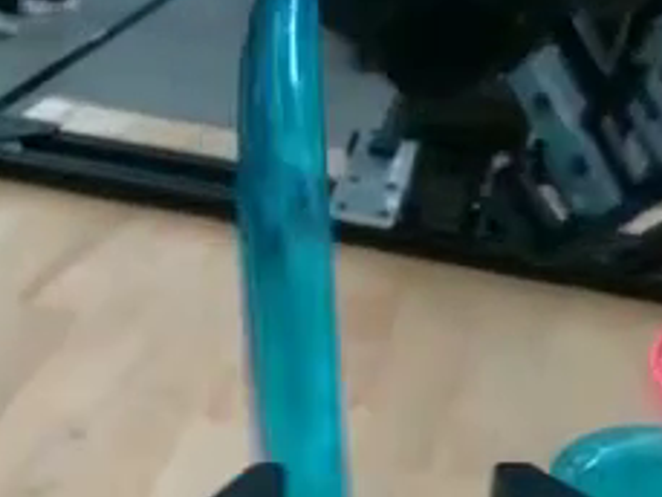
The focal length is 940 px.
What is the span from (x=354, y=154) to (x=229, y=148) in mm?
111

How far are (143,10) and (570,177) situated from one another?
4.452 meters

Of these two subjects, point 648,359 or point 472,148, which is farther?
point 472,148

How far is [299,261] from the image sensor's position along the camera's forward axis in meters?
0.136

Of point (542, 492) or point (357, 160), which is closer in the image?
point (542, 492)

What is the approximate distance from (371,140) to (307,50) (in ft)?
2.186

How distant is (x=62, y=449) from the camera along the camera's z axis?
18.28 inches

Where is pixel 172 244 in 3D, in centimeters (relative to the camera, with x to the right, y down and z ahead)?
(-11.4, -0.2, 67.3)

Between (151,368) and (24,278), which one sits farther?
(24,278)

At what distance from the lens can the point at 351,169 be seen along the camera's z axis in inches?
30.42

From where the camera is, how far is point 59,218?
68.9 cm

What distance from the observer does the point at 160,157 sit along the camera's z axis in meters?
0.756

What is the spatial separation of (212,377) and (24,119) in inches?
14.48

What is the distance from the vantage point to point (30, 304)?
0.581 m

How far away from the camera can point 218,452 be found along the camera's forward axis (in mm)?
476

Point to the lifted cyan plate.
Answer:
[290, 319]

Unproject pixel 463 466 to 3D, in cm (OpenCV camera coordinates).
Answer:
(7.0, 11.6, 49.1)

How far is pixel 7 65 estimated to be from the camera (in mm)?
3754
